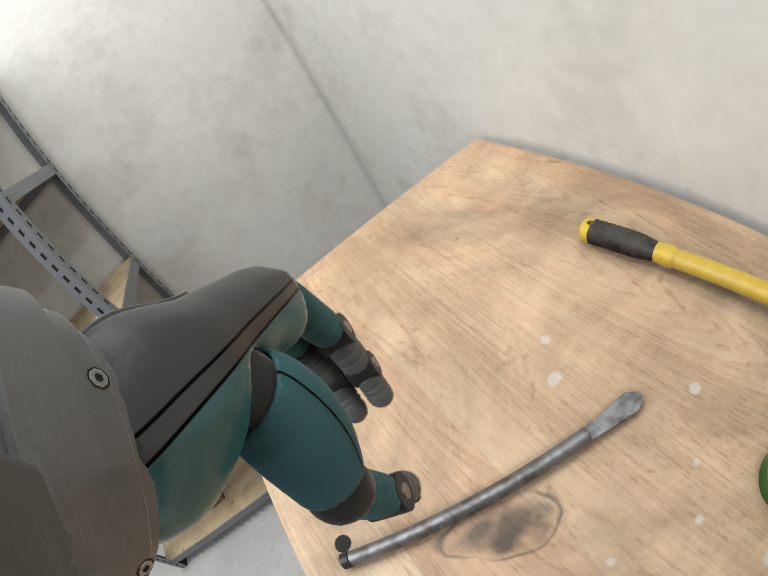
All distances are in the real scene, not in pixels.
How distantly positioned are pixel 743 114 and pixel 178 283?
150.9 centimetres

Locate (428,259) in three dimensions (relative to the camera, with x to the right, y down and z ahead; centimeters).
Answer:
(6.1, -3.9, 53.2)

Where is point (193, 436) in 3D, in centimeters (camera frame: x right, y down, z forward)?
(-3.2, 2.5, 5.6)

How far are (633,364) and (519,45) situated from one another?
0.452 meters

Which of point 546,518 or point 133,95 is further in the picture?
point 133,95

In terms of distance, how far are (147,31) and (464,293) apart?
1.194 m

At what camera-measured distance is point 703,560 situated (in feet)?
0.548

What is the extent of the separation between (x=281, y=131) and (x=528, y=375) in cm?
117.1

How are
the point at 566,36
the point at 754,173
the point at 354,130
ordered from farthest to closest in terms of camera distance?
the point at 354,130 → the point at 566,36 → the point at 754,173

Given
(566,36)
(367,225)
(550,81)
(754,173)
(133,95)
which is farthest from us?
(133,95)

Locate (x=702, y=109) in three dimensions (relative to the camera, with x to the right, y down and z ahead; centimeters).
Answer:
(35.5, -19.9, 29.6)

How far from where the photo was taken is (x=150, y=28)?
0.841 m

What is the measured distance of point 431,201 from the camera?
0.625 meters

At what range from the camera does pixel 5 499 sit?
0.012 meters

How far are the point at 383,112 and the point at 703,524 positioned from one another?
106.0cm

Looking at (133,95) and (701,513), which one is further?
(133,95)

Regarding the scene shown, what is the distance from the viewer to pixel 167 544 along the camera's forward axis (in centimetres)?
125.9

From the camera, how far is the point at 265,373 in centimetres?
8.6

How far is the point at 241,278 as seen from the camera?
0.111 meters

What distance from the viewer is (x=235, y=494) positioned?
1324 mm

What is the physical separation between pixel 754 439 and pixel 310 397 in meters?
0.359

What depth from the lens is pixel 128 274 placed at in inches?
38.59

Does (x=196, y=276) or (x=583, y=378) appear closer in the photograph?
(x=583, y=378)
